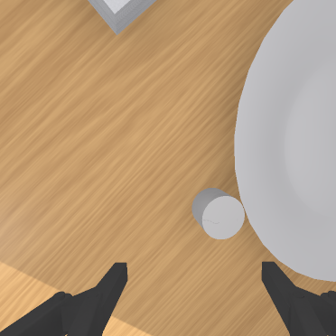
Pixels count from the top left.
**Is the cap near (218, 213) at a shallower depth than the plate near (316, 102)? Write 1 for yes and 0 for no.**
1

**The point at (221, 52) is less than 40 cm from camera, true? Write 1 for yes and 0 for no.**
1

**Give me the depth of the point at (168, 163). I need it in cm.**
Looks like 17.4 cm.

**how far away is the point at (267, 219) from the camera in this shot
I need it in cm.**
17.5 cm or so.

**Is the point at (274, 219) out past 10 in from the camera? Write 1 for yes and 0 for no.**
0

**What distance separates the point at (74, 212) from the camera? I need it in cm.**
It's about 16.7 cm away.

